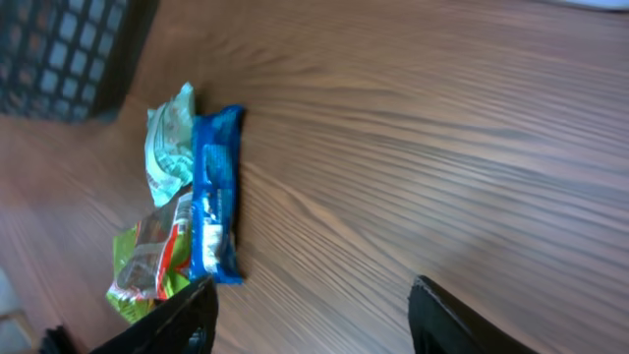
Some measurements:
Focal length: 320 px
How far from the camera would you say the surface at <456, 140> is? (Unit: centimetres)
24.6

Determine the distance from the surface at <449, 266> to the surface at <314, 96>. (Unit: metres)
0.193

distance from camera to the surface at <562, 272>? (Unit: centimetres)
20.5

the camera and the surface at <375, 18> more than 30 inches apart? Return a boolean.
False

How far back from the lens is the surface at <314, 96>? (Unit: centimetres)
31.4

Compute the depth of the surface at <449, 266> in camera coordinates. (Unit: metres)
0.237

